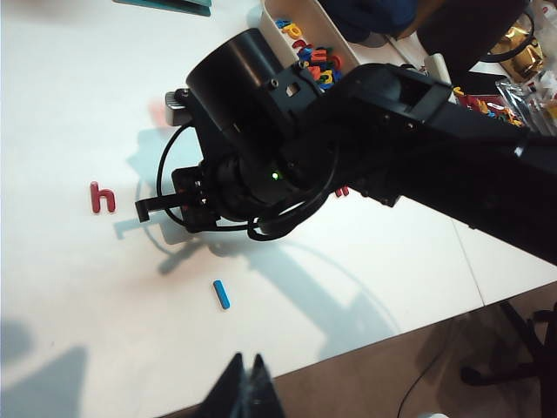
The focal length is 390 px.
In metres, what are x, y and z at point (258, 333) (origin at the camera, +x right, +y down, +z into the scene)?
(-0.029, 0.133, 0.426)

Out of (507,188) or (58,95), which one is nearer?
(507,188)

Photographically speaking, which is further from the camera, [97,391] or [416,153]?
[97,391]

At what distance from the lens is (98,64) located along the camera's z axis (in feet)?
1.48

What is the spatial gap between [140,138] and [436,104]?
33.9 cm

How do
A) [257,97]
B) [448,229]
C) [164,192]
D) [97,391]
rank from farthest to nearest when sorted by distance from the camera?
[448,229]
[164,192]
[97,391]
[257,97]

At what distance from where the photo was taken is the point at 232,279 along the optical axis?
1.423ft

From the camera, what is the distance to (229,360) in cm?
40.2

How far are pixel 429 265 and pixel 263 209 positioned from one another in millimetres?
361

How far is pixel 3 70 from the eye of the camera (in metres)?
0.40

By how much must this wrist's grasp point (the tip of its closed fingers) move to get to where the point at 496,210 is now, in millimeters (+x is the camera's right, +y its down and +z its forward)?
(111, -38, 97)

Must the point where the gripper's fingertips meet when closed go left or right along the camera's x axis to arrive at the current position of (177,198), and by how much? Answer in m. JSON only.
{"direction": "left", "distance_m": 0.088}

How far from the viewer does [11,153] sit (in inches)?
14.85

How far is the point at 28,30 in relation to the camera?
1.402ft

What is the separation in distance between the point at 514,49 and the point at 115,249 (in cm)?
81.0

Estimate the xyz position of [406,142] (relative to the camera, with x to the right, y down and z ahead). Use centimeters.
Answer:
(6.1, -3.4, 20.0)

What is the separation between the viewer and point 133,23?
492 mm

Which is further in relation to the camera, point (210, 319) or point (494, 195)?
point (210, 319)

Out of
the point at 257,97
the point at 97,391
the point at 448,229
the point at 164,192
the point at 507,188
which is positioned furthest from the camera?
the point at 448,229

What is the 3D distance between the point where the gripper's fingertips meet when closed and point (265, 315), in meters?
0.35

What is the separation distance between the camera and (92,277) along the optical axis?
37.1 centimetres

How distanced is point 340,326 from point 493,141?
33.8 centimetres

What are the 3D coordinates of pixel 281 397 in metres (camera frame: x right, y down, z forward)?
(-0.012, 0.508, 1.076)

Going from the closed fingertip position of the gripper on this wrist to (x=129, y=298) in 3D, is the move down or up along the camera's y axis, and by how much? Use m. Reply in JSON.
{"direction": "down", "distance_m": 0.046}

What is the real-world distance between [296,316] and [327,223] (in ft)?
0.44

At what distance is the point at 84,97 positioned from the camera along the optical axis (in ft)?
1.41

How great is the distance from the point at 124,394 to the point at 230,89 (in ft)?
0.92
